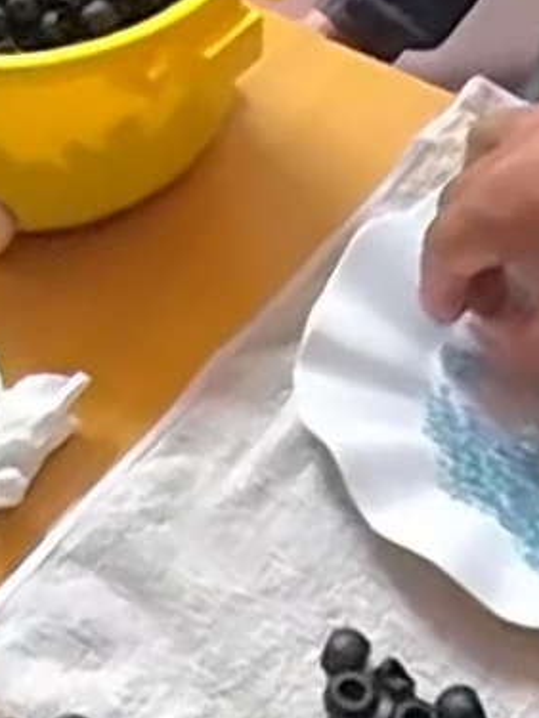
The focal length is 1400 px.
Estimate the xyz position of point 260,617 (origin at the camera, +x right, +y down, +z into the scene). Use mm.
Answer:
(-3, 78, 433)

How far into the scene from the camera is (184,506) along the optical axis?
0.46 metres

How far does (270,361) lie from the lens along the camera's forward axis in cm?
49.2

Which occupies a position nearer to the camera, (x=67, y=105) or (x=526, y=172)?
(x=526, y=172)

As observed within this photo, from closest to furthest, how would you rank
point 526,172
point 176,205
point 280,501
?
point 526,172 < point 280,501 < point 176,205

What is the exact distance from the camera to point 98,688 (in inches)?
16.43

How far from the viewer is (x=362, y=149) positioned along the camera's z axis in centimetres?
57.8

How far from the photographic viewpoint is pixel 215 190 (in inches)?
23.11

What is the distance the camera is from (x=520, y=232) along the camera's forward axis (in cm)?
40.8

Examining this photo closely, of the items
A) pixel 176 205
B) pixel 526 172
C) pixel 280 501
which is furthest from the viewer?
pixel 176 205

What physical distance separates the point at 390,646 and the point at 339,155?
0.738ft

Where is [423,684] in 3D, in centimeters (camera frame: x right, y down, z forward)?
(4.4, 9.4, 42.2)

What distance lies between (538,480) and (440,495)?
1.22 inches

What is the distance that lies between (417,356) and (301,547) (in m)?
0.09

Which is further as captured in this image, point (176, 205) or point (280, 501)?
point (176, 205)

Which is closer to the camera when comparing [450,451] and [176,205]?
[450,451]

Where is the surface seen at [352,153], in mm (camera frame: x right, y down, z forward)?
(34, -85, 579)

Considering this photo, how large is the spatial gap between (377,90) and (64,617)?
10.68 inches

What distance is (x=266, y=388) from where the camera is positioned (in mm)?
483

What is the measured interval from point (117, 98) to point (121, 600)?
16.3 centimetres

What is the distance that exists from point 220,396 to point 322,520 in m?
0.06

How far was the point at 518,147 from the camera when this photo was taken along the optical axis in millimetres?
414

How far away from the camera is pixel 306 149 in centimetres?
57.8
